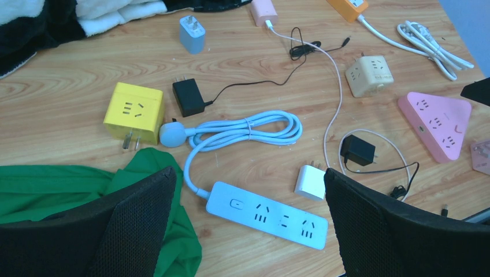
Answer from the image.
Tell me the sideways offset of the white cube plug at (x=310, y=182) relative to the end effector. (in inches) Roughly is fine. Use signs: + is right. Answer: 4
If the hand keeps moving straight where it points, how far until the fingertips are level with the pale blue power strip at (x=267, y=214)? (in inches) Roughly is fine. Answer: 2
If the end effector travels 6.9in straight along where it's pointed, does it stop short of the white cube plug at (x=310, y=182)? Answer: no
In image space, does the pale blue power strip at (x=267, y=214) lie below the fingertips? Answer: yes
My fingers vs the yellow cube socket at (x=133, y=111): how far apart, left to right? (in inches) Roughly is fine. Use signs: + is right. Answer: -6
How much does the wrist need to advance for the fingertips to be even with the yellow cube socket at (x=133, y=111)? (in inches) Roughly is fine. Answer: 6
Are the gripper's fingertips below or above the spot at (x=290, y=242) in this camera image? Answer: above
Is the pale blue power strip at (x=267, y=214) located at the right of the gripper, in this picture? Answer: yes
